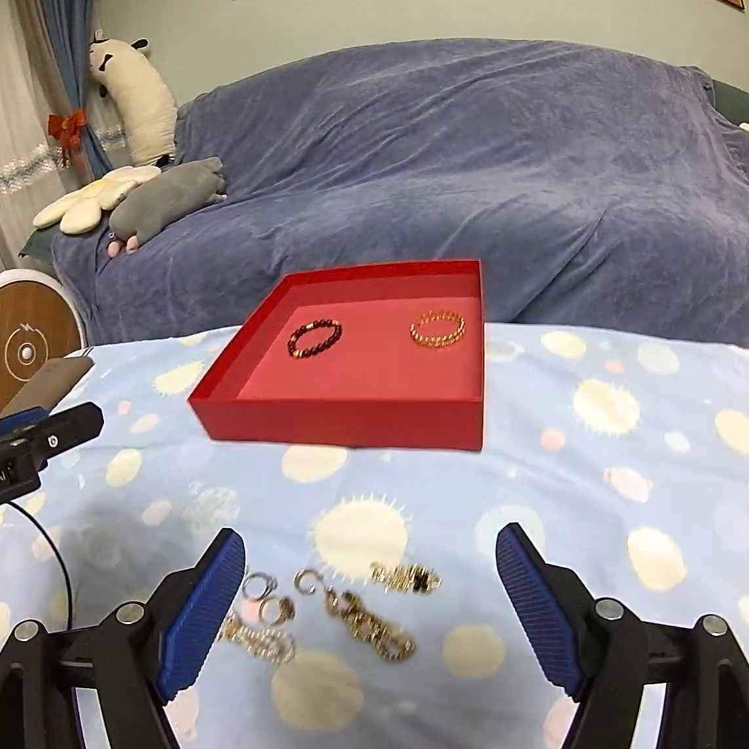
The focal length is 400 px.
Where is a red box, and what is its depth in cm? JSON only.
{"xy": [390, 411], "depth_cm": 27.4}
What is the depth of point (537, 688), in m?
0.17
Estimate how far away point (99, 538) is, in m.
0.28
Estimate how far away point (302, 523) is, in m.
0.27
